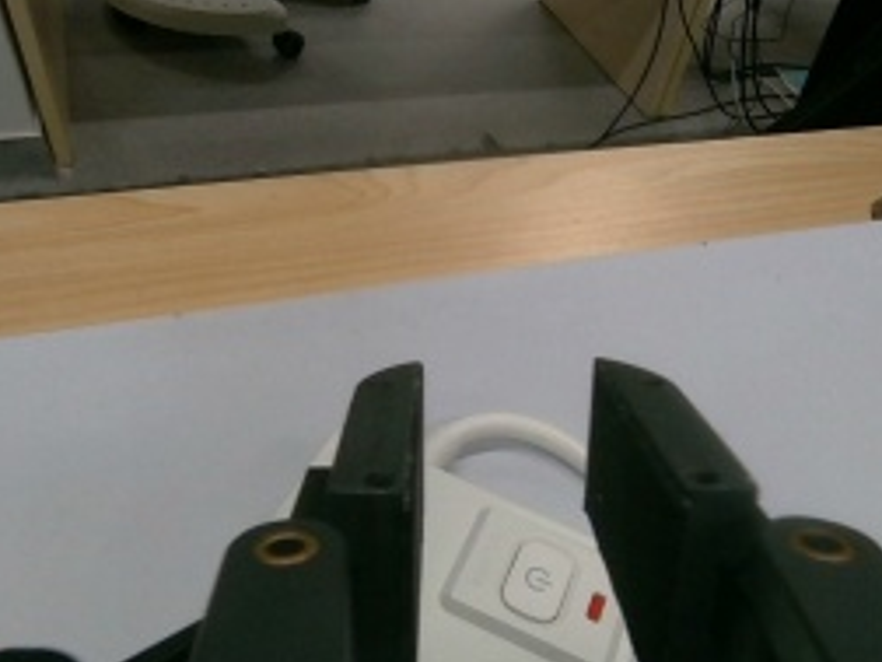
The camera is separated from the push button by 16.7cm.
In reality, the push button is 1.3cm wide.
